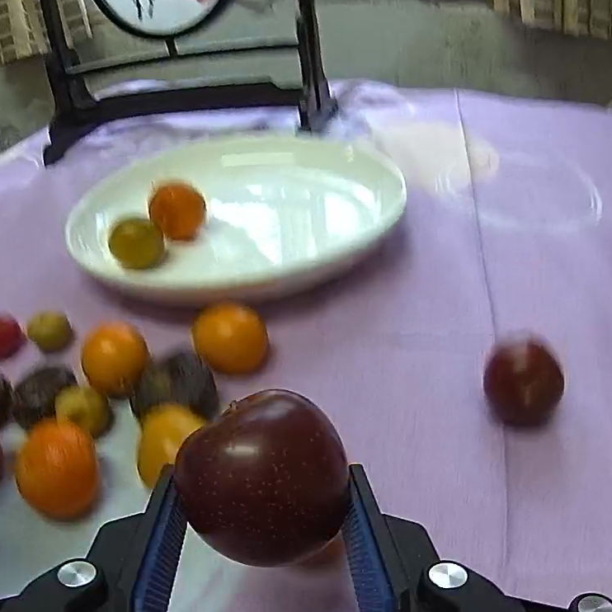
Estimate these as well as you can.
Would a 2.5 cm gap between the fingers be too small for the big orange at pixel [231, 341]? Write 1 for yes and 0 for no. 1
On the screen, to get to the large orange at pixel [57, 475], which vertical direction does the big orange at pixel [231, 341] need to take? down
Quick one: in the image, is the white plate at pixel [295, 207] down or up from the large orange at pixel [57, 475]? up
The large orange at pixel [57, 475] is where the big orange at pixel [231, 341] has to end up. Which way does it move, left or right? left
